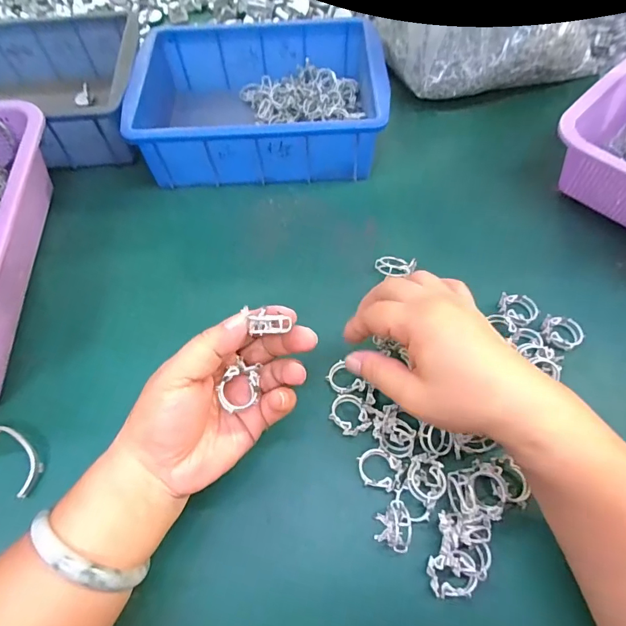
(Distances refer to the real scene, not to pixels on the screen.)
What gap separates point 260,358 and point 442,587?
17.6 centimetres

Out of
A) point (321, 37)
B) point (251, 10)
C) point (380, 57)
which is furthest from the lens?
point (251, 10)

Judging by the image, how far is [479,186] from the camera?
0.438 metres

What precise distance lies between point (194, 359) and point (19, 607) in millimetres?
148

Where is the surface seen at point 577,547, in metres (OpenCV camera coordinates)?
(0.141, 0.124, 0.223)

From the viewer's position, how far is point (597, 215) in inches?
15.93

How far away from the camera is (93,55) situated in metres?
0.497

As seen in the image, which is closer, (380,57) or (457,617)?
(457,617)

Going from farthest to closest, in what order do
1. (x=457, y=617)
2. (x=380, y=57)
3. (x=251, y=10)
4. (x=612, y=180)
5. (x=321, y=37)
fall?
(x=251, y=10) > (x=321, y=37) > (x=380, y=57) > (x=612, y=180) > (x=457, y=617)

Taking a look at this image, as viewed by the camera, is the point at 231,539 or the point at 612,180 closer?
the point at 231,539

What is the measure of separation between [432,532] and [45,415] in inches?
11.76

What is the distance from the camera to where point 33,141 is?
1.182 feet

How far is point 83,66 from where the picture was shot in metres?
0.509

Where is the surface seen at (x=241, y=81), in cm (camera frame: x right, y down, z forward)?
(-8.4, -27.4, 49.8)

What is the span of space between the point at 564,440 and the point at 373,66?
372 millimetres

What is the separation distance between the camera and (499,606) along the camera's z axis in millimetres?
257

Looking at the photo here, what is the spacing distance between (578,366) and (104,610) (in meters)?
0.354

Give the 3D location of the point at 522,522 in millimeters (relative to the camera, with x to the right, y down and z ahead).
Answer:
(137, 137, 275)

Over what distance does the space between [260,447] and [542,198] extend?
0.361 meters

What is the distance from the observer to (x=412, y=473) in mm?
283

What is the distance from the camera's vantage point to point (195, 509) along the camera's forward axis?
0.288m

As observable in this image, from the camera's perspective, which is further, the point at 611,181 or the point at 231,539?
the point at 611,181

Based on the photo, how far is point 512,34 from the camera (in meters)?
0.424
